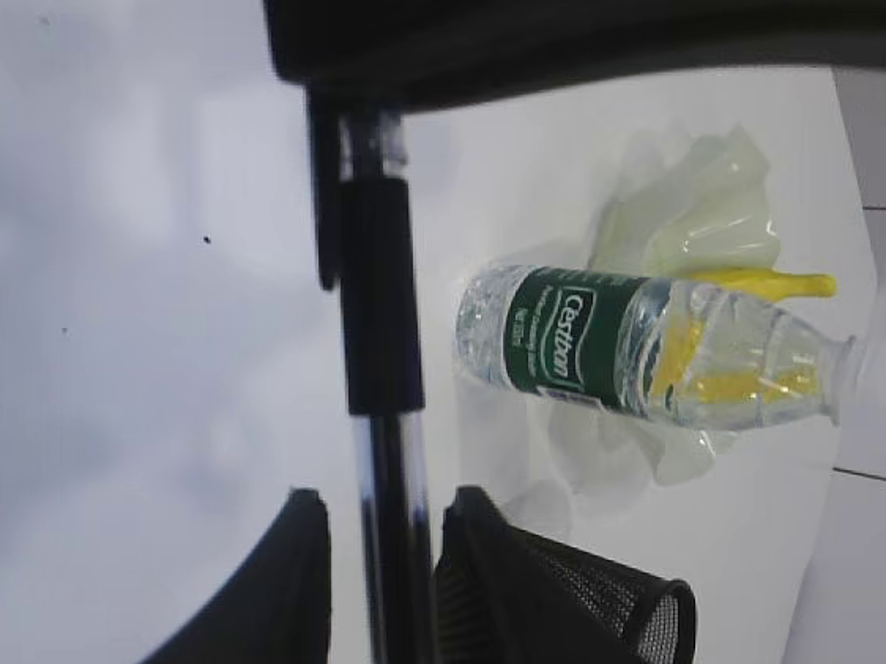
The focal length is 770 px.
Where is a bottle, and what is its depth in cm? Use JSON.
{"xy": [666, 350], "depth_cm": 31.1}
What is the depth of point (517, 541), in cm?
10.0
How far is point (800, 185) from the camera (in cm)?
84.2
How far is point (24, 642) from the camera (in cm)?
23.1
